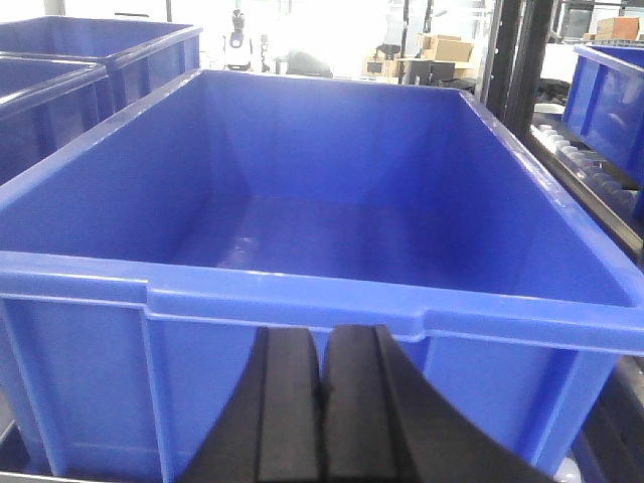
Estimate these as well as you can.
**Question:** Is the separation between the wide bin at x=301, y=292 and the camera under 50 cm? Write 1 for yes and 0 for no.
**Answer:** 1

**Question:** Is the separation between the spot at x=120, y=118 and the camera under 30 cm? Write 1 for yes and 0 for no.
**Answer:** 0

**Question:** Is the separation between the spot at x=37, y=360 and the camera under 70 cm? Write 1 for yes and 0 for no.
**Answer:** 1

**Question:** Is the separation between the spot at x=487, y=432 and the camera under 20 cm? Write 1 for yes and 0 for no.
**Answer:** 0

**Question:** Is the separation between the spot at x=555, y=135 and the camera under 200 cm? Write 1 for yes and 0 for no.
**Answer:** 1

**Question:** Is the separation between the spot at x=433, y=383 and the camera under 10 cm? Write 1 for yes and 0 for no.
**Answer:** 0

